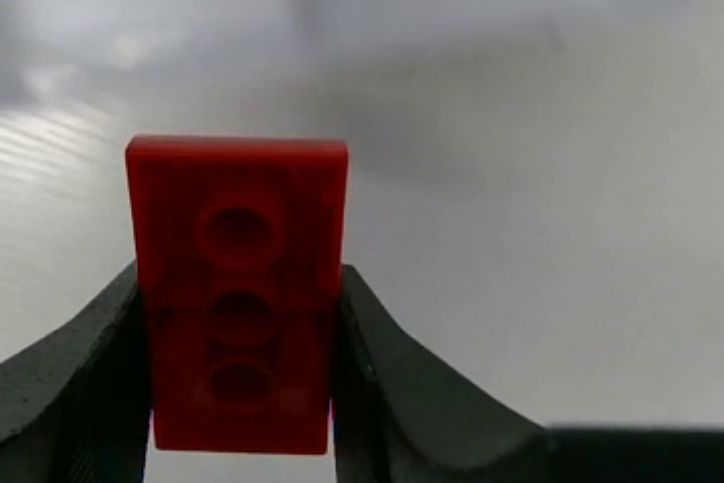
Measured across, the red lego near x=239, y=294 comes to 3.1 centimetres.
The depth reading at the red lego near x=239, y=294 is 12.5 centimetres.
